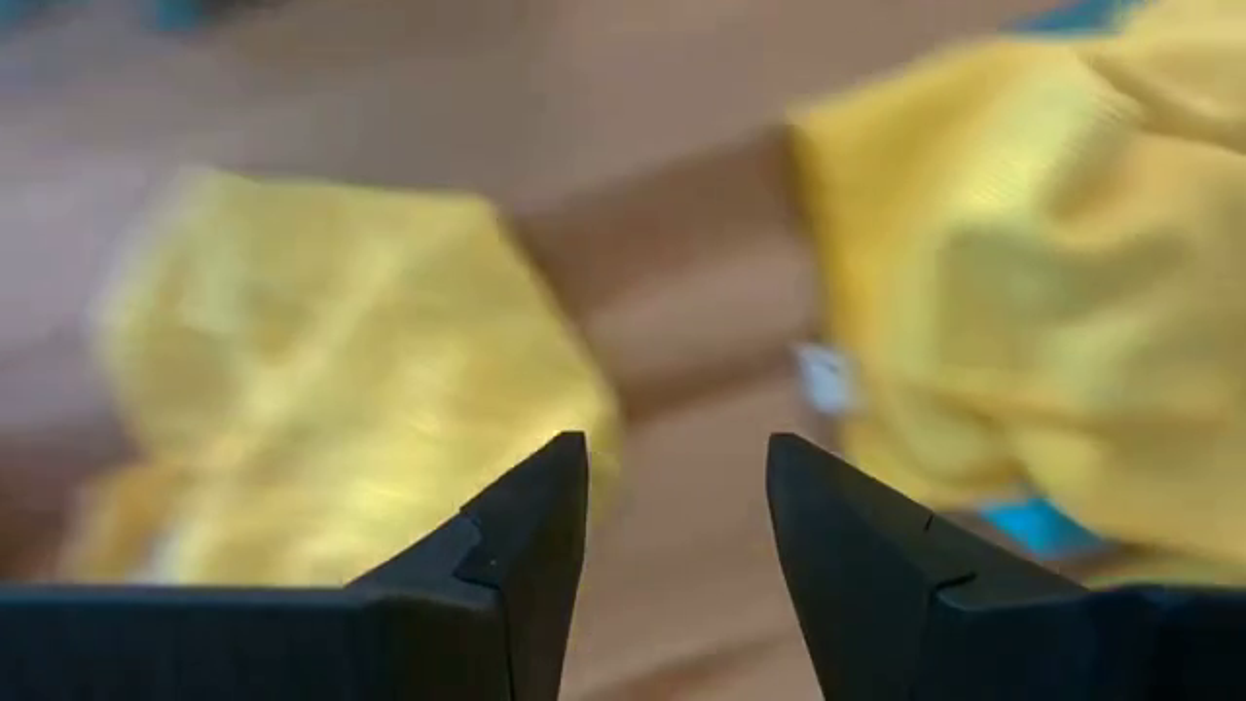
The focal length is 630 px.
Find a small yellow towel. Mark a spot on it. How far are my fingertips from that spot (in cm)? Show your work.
Where the fingertips would meet: at (686, 467), depth ≈ 11.0 cm
Small yellow towel: at (333, 370), depth ≈ 19.7 cm
Forward = object depth − fingertip depth = 19.7 − 11.0 = 8.7 cm
Right of the fingertips ≈ -10.2 cm
Down from the fingertips ≈ -1.5 cm
Straight-line distance = √(forward² + right² + down²) = √(8.7² + (-10.2)² + (-1.5)²) = 13.5 cm
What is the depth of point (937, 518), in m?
0.073
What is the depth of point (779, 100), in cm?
22.3
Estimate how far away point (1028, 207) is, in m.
0.157
